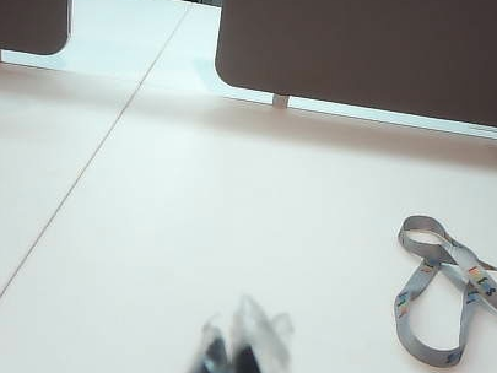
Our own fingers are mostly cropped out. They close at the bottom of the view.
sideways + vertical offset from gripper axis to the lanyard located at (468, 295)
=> right 6.1 inches / down 9.7 inches
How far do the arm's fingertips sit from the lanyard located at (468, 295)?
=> 15.5 inches
